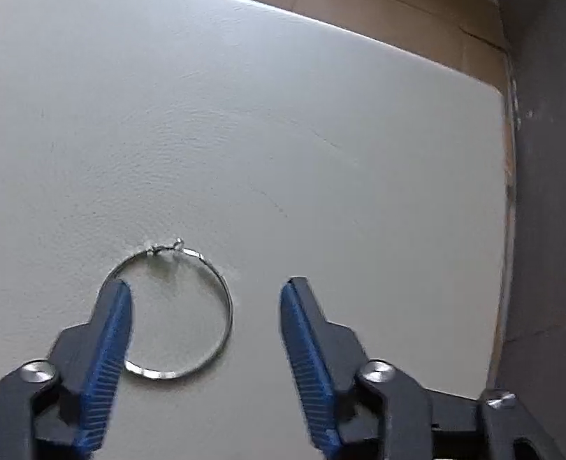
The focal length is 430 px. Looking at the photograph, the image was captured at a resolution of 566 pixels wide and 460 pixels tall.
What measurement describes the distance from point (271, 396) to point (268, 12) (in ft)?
0.65

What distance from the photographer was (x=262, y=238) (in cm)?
17.2

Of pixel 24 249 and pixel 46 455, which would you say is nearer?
pixel 46 455

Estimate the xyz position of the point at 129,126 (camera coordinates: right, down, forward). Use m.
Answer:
(-0.068, -0.046, 0.181)

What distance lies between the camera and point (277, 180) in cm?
18.3

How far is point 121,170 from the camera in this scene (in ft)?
0.57

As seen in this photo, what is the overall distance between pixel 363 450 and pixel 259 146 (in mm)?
142

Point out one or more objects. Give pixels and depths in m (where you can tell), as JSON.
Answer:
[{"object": "silver hoop ring", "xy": [176, 316]}, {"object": "white table", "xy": [71, 92], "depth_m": 0.183}]

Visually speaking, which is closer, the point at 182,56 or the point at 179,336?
the point at 179,336

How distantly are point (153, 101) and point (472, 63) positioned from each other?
94.6cm

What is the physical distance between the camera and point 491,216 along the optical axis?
0.636ft

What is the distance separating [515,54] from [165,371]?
1.09 m

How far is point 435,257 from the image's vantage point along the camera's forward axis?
181 mm

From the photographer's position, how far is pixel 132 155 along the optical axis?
0.18 meters

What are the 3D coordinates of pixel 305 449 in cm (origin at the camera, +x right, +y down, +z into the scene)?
(1.1, 8.0, 14.3)

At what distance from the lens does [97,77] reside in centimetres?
18.9

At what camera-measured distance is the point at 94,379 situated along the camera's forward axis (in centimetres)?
7.6

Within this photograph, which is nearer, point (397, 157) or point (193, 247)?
point (193, 247)
